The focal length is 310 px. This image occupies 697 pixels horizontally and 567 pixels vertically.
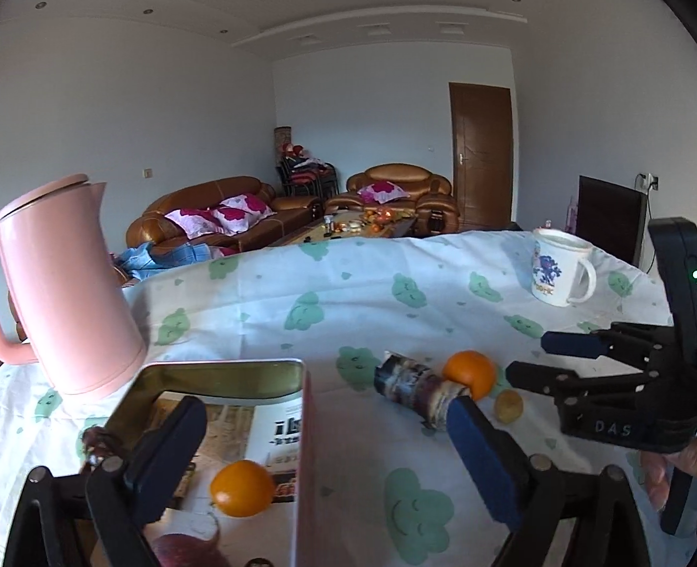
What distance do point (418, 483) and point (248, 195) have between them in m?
3.252

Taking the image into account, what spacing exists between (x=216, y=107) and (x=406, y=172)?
247.6 cm

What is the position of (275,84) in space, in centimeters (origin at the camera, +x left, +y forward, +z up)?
(106.8, 398.4, 316.2)

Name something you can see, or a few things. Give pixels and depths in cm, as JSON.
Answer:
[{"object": "cane", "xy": [414, 386], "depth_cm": 21.5}]

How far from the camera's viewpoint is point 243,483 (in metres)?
0.136

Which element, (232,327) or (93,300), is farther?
(232,327)

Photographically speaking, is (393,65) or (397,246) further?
(393,65)

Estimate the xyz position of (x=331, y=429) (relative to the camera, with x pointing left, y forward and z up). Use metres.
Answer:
(0.012, 0.214, -0.110)

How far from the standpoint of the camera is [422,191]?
3.569 metres

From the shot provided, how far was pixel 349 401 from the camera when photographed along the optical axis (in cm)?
24.1

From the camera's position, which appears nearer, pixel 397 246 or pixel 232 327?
pixel 232 327

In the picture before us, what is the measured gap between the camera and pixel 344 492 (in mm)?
162

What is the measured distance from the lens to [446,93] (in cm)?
348.2

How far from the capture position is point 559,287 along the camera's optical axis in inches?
14.41

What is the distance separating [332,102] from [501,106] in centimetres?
240.2

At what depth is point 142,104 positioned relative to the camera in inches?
79.00

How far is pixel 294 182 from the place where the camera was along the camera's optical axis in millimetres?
3921

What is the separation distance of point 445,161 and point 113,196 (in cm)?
392.4
